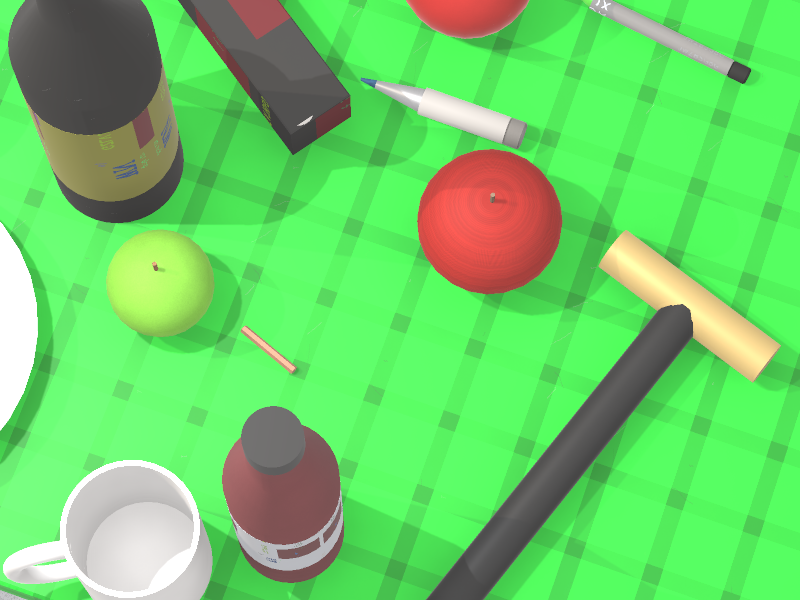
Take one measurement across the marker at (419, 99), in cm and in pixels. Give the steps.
Actual span ≈ 10.2 cm
Endpoints: (361, 79), (523, 136)
Apparent span = √((523 − 361)² + (136 − 79)²) = 172 px
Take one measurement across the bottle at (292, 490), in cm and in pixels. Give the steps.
Actual span ≈ 5.8 cm
Endpoints: (229, 510), (339, 477)
Apparent span = √((339 − 229)² + (510 − 477)²) = 115 px
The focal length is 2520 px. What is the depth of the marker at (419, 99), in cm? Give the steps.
Depth = focal length × actual span ÷ apparent span = 2520 × 10.2 ÷ 172 = 149.4 cm
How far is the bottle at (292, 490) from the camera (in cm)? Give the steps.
Depth = focal length × actual span ÷ apparent span = 2520 × 5.8 ÷ 115 = 127.1 cm
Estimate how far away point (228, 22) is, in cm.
146.4
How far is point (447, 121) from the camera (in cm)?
147.5
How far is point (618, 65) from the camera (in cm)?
149.7
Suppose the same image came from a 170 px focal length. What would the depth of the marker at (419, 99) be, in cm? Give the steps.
Depth = focal length × actual span ÷ apparent span = 170 × 10.2 ÷ 172 = 10.1 cm
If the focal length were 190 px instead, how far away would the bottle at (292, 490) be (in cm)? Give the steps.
Depth = focal length × actual span ÷ apparent span = 190 × 5.8 ÷ 115 = 9.6 cm
